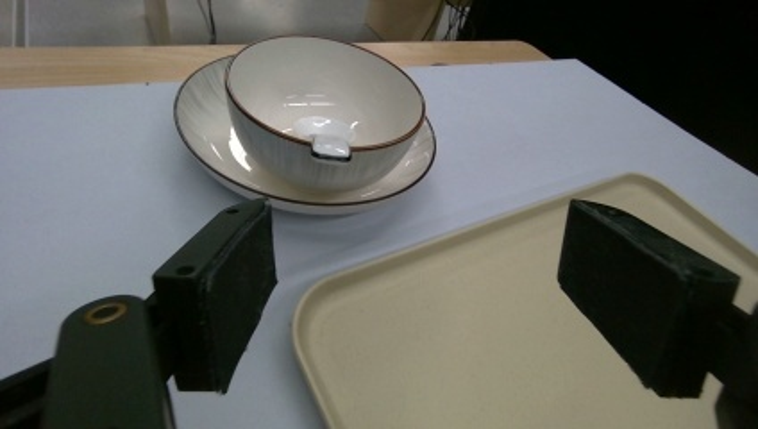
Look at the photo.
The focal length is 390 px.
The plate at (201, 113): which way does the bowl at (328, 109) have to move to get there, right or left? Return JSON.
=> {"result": "left"}
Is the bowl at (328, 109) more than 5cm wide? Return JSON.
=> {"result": true}
